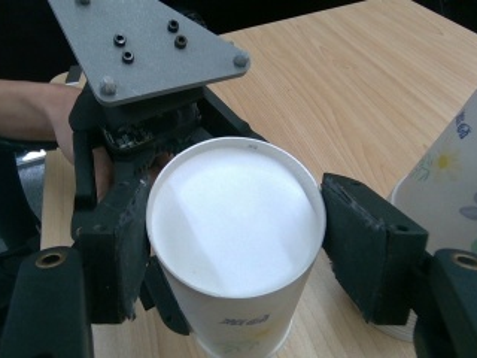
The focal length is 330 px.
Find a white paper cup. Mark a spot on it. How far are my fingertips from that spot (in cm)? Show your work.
Where the fingertips would meet: at (232, 197), depth ≈ 11.2 cm
White paper cup: at (236, 211), depth ≈ 8.8 cm
Forward = object depth − fingertip depth = 8.8 − 11.2 = -2.4 cm
Right of the fingertips ≈ -0.1 cm
Down from the fingertips ≈ 0.2 cm
Distance = √(forward² + right² + down²) = √((-2.4)² + (-0.1)² + 0.2²) = 2.4 cm
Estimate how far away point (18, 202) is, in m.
0.49
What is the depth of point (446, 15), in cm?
124.1
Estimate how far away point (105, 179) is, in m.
0.18
